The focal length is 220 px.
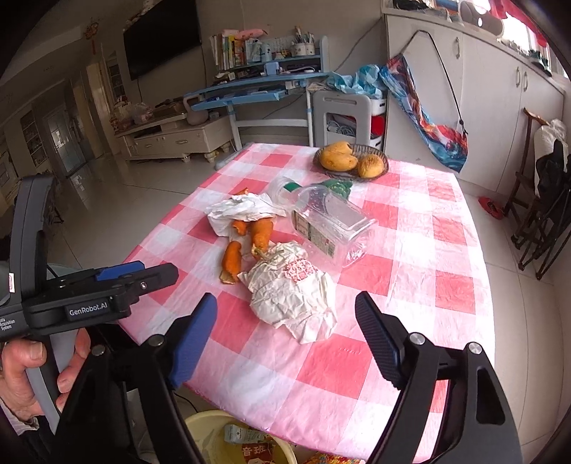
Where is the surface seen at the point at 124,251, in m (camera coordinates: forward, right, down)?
(0.952, -0.864, 0.063)

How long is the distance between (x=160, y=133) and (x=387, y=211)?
6.343 feet

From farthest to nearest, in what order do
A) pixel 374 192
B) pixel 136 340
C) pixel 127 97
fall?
pixel 127 97 > pixel 374 192 > pixel 136 340

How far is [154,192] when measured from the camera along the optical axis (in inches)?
53.01

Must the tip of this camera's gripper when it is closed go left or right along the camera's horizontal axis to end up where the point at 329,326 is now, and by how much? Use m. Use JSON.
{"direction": "right", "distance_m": 0.037}

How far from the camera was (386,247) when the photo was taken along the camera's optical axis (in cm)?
24.9

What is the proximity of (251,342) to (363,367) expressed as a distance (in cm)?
10.3

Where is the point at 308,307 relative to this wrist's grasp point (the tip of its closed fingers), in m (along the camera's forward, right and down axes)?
(0.056, 0.019, 0.023)

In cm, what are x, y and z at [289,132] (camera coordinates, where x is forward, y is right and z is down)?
(145.2, 2.9, -77.5)

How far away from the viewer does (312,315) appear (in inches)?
7.16

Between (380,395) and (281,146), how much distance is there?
50.5 cm

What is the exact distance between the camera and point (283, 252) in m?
0.220

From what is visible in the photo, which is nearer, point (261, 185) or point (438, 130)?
point (261, 185)

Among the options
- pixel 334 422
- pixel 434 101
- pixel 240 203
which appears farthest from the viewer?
pixel 434 101

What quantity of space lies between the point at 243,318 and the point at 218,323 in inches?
1.06

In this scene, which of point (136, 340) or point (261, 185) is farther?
point (261, 185)

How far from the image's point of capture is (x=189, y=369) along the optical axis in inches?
2.80

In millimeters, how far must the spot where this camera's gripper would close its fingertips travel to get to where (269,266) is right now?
82

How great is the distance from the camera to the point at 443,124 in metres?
0.779

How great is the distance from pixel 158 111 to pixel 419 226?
2.162 metres

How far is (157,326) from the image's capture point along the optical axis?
198 millimetres

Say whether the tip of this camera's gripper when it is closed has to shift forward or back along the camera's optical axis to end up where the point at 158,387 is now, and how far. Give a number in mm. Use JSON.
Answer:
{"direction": "back", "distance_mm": 81}

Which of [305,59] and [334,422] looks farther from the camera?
[305,59]

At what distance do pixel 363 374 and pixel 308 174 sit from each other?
0.332 metres

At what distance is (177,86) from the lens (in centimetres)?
150.4

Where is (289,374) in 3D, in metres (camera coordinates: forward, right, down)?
(0.160, 0.004, 0.113)

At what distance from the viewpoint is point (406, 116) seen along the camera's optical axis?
86.5 centimetres
